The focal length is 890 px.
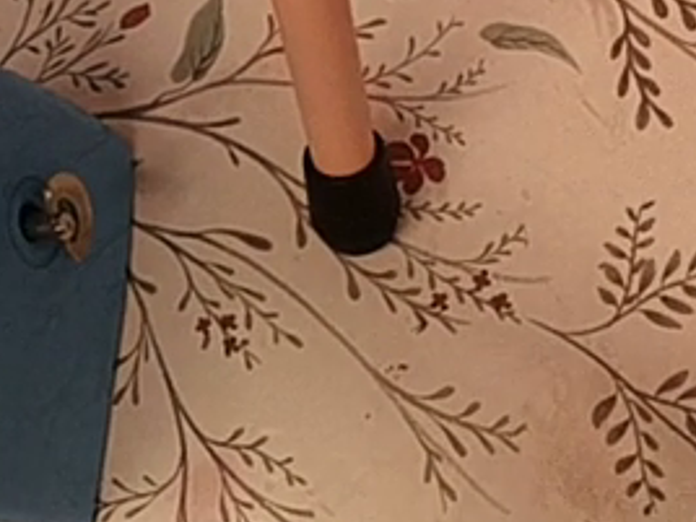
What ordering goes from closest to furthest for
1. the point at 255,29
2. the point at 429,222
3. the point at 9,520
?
the point at 9,520
the point at 429,222
the point at 255,29

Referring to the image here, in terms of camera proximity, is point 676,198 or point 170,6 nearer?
point 676,198

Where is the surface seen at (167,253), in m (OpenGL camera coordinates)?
(-0.043, 0.002, -0.210)

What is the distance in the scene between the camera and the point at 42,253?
0.183 m

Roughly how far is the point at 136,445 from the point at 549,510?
94mm

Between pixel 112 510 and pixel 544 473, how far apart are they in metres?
0.097

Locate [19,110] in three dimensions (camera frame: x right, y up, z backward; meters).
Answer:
(-0.070, 0.032, -0.177)

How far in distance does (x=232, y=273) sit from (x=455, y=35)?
0.251 feet

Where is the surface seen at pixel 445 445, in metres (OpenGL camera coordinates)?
(0.021, -0.038, -0.183)

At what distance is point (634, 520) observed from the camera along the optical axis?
0.554 ft

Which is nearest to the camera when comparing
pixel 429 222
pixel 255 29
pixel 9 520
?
pixel 9 520

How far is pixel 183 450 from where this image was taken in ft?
0.647

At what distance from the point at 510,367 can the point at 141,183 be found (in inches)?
3.99

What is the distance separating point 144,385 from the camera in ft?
0.668

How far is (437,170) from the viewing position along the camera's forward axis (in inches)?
7.77

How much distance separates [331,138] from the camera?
0.166 m

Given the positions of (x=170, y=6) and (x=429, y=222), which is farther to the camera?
(x=170, y=6)

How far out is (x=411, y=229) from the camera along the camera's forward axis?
0.642 feet

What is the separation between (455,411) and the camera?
18.4 centimetres

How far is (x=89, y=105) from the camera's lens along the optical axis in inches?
8.97

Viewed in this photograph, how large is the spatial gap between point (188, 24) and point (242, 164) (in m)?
0.045

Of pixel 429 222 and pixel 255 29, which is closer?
pixel 429 222
